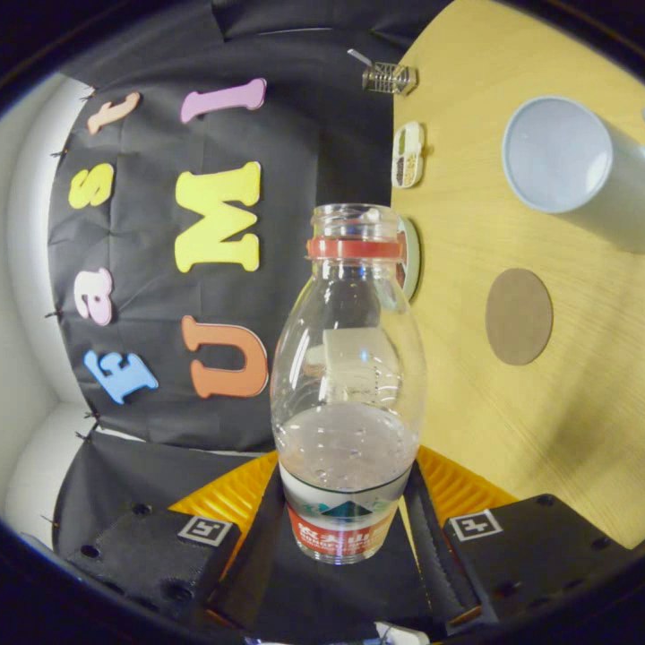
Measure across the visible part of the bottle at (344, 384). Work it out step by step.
Physical span ≈ 5.4 cm
Endpoints: (270, 384), (425, 384)
Span in pixels = 425 - 270 = 155 px
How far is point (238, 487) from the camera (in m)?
0.10
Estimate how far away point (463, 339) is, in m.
0.37
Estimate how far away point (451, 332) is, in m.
0.41
